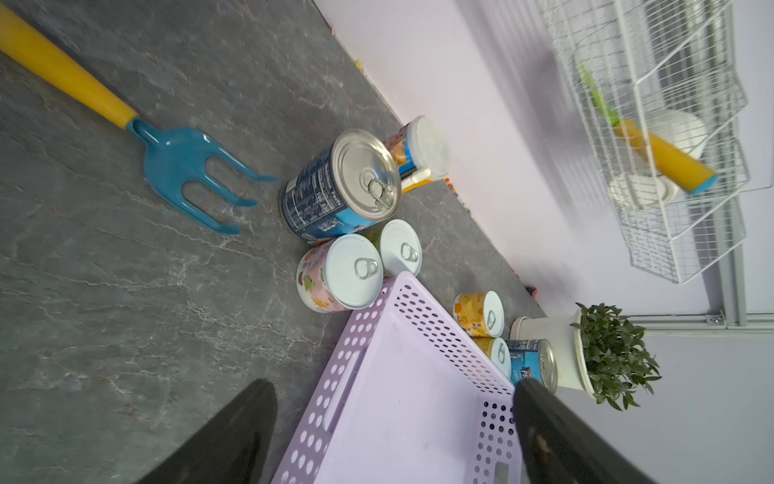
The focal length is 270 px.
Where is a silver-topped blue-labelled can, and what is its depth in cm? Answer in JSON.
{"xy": [342, 194], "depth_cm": 23.8}
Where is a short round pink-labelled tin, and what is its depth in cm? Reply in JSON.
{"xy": [340, 273], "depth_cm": 27.4}
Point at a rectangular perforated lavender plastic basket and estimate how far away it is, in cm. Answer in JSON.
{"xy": [409, 416], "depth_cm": 37.1}
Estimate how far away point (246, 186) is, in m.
0.29
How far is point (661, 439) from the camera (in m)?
0.64
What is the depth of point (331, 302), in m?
0.28
